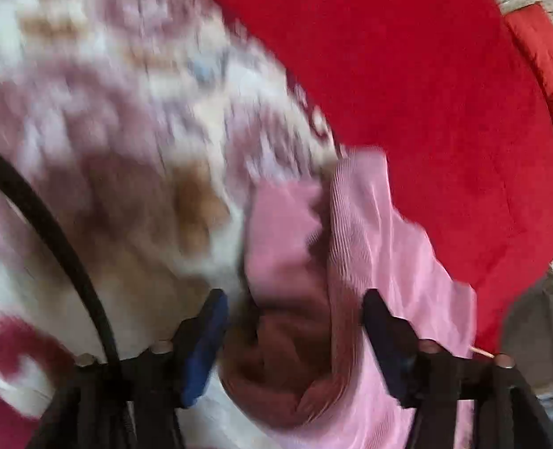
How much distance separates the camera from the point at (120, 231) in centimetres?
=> 12.4
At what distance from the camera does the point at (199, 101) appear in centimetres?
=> 16.4
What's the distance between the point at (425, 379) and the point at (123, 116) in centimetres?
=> 18.4
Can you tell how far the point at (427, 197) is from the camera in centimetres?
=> 43.9
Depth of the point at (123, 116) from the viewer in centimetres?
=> 13.1
